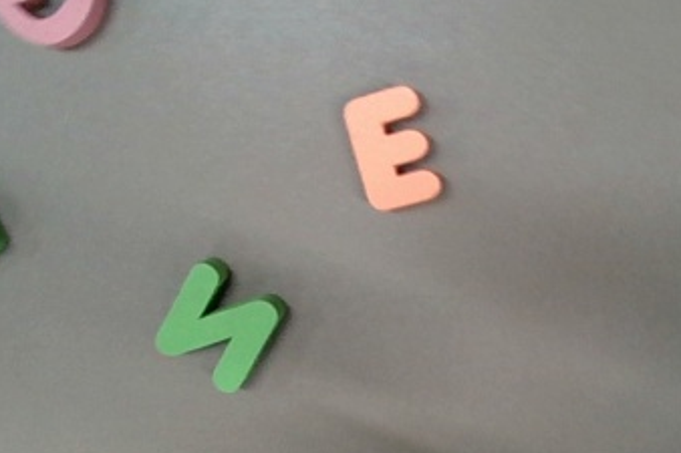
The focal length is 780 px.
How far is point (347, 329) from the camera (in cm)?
23.1
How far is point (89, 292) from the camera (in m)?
0.242
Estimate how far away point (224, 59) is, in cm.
22.4
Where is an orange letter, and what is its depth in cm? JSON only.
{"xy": [383, 152], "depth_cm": 21.3}
